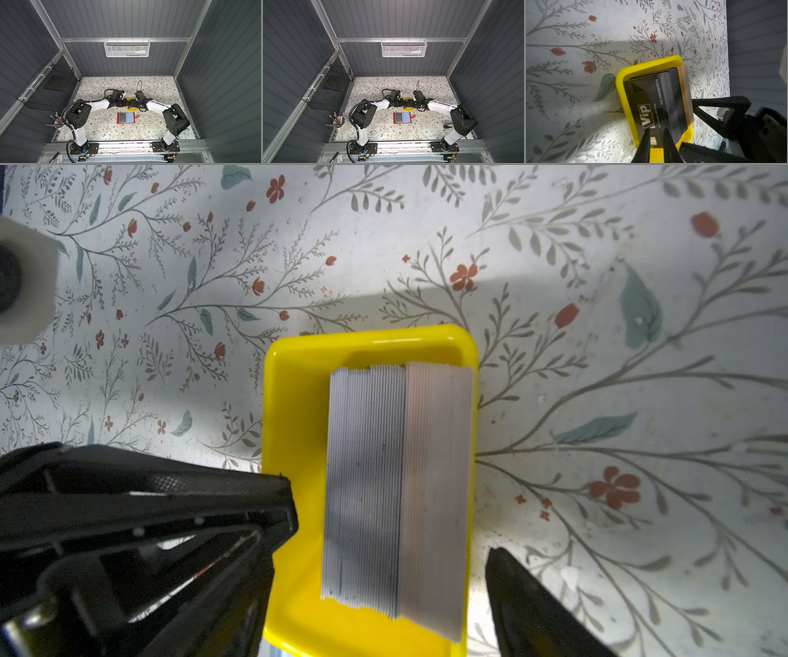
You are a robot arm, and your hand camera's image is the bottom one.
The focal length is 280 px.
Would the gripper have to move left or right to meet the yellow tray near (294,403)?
Relative to my fingers, the yellow tray near (294,403) is on my left.

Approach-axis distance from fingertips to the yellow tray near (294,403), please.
Along the tool axis, the yellow tray near (294,403) sits beyond the tool tip by 5.9 centimetres.

